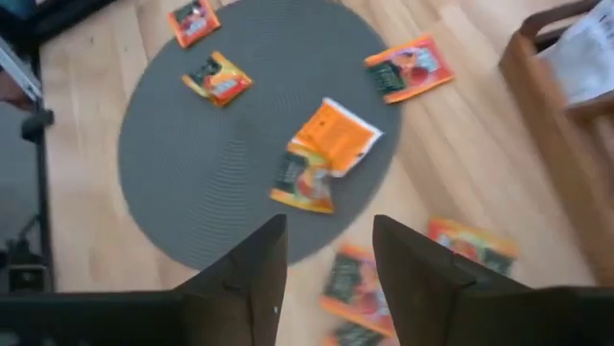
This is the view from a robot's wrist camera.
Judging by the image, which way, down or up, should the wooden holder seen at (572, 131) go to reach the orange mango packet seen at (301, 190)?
Down
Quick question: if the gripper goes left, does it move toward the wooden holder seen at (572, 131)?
No
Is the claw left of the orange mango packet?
No
